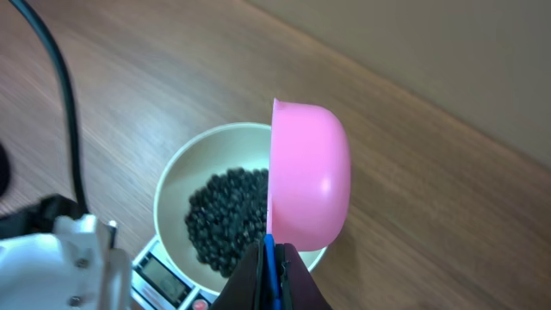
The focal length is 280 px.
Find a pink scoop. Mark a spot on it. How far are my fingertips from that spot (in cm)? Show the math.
Where the fingertips would meet: at (272, 256), depth ≈ 9.5 cm
Pink scoop: at (308, 179), depth ≈ 11.4 cm
Ahead = object depth − fingertip depth = 11.4 − 9.5 = 1.9 cm
Right of the fingertips ≈ 1.5 cm
Down from the fingertips ≈ -2.5 cm
Distance = √(ahead² + right² + down²) = √(1.9² + 1.5² + (-2.5)²) = 3.5 cm
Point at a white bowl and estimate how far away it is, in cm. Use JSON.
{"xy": [232, 145], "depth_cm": 31.6}
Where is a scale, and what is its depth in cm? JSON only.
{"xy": [165, 291], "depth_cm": 29.8}
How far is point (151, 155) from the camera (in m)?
0.39
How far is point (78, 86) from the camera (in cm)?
43.1
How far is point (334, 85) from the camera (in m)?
0.46
